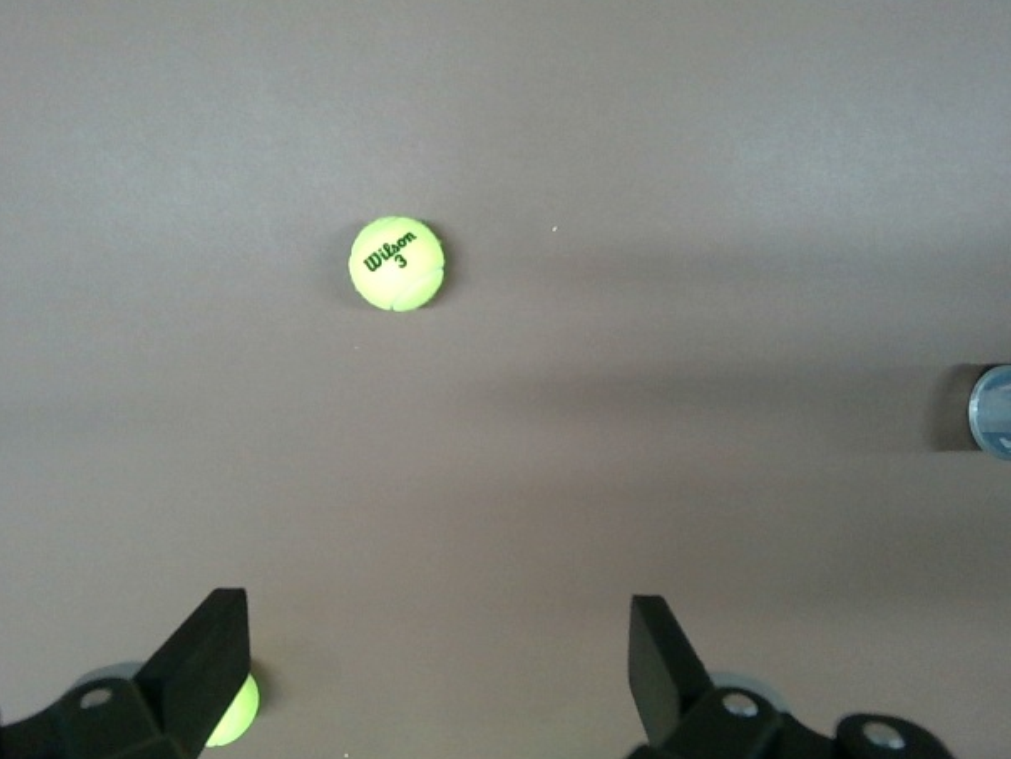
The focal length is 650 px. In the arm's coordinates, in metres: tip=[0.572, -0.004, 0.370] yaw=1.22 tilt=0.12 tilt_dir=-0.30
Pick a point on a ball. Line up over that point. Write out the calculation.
Ball: pixel (395, 260)
Going straight down, the gripper lands at: (464, 365)
Error right in the image ≈ -0.044 m
Error up in the image ≈ 0.086 m
Image right, in the arm's axes = (cos(yaw), sin(yaw)) = (cos(1.22), sin(1.22)) = (0.344, 0.939)
Image up, in the arm's axes = (-sin(yaw), cos(yaw)) = (-0.939, 0.344)
Move = error right × image right + error up × image up = -0.044 × (0.344, 0.939) + 0.086 × (-0.939, 0.344) = (-0.096, -0.012) m
Target = tip + move = (0.572, -0.004) + (-0.096, -0.012) = (0.476, -0.016) m
Length of the move = √((-0.096)² + (-0.012)²) = 0.097 m
Lined up already (within 0.02 m)? 0.097 ≥ 0.02, so no
